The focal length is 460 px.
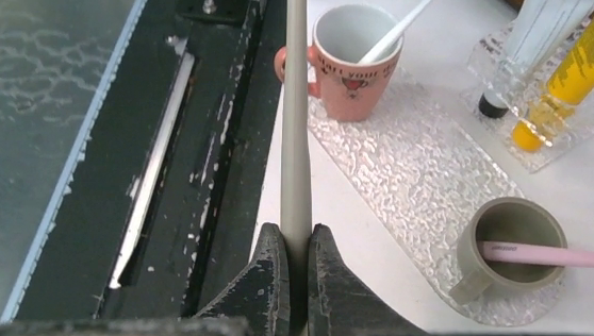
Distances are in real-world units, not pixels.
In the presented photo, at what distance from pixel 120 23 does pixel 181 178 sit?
195mm

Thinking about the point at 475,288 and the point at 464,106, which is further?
the point at 464,106

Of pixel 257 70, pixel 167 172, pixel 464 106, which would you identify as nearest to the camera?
pixel 167 172

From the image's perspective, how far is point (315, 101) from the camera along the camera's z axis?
1.413 feet

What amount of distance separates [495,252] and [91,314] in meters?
0.296

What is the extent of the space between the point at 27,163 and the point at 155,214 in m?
0.123

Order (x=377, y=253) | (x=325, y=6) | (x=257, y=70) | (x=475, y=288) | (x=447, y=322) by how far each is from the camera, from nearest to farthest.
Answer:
1. (x=475, y=288)
2. (x=447, y=322)
3. (x=377, y=253)
4. (x=257, y=70)
5. (x=325, y=6)

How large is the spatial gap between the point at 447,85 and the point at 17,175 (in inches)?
15.49

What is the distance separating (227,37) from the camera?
1.537ft

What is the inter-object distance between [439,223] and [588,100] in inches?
5.62

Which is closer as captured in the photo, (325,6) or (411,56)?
(411,56)

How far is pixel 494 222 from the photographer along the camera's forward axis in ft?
1.092

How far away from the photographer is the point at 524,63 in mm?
355

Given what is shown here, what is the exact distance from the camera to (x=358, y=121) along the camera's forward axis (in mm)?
415

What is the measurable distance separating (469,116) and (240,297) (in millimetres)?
386

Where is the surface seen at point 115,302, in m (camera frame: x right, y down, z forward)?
(-0.133, 0.099, 0.336)

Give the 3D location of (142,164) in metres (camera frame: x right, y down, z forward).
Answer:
(-0.131, -0.003, 0.392)

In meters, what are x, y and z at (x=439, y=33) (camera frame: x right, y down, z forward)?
(0.148, -0.140, 0.477)

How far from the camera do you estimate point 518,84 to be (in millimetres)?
356

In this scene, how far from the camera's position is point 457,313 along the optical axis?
1.107 feet

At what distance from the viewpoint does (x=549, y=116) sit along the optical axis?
342mm

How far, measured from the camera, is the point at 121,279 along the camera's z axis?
13.53 inches

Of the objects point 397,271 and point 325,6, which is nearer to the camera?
point 397,271
